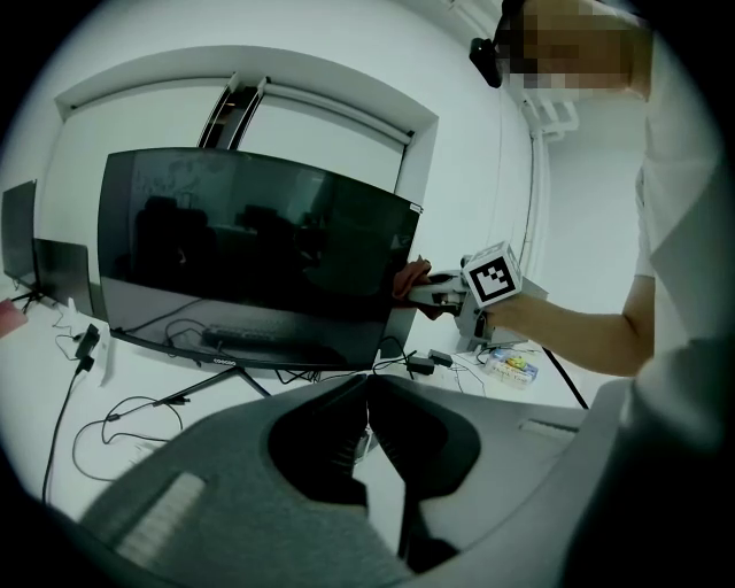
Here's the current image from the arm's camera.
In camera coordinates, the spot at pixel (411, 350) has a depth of 77 centimeters.
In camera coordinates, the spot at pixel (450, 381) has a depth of 56 centimeters.
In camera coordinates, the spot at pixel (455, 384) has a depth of 55 centimeters.
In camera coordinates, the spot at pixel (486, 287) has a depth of 21 centimeters.
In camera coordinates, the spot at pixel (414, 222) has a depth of 30 centimeters.
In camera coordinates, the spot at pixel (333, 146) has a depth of 60 centimeters.
